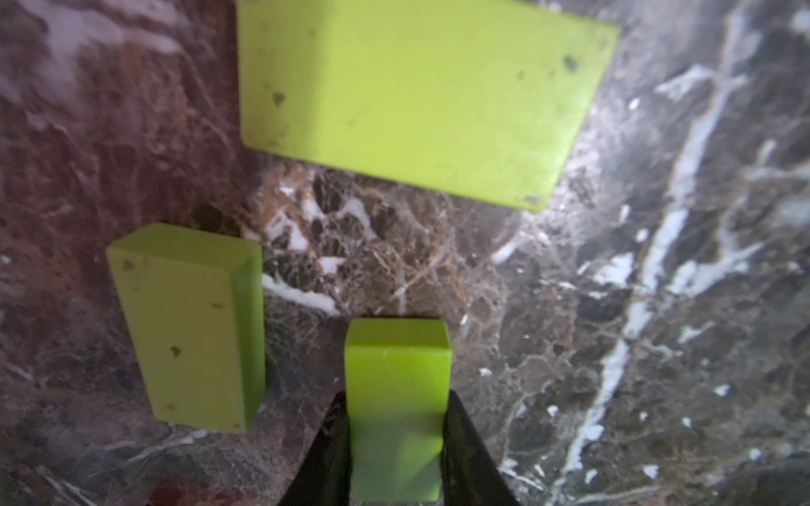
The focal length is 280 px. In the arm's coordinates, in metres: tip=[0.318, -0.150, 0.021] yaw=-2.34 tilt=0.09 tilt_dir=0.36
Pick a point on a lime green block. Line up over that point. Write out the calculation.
Lime green block: at (397, 394)
Going straight down, the gripper lands at: (398, 405)
Gap right in the picture ≈ 0.001 m
Gap up in the picture ≈ 0.018 m
Picture right, in the arm's axes = (cos(yaw), sin(yaw)) = (cos(-2.34), sin(-2.34)) = (-0.696, -0.718)
Picture up, in the arm's axes = (-sin(yaw), cos(yaw)) = (0.718, -0.696)
Move = gap right × picture right + gap up × picture up = 0.001 × (-0.696, -0.718) + 0.018 × (0.718, -0.696) = (0.012, -0.013) m
Target = tip + move = (0.318, -0.150) + (0.012, -0.013) = (0.330, -0.163) m
Distance to move = √(0.012² + (-0.013)²) = 0.018 m
Lined up to begin with (within 0.02 m)? 0.018 < 0.02, so yes
